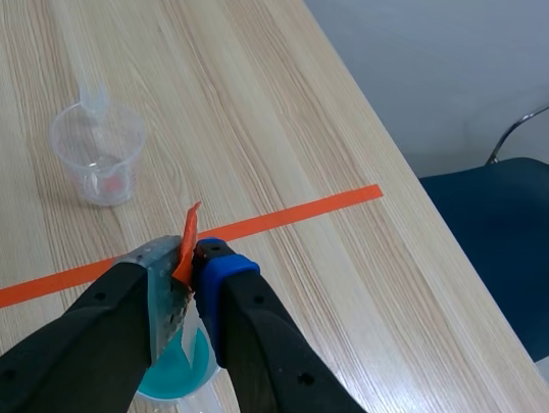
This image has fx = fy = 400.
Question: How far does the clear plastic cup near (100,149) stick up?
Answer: 8.8 cm.

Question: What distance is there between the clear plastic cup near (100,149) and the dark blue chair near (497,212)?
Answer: 84.1 cm.

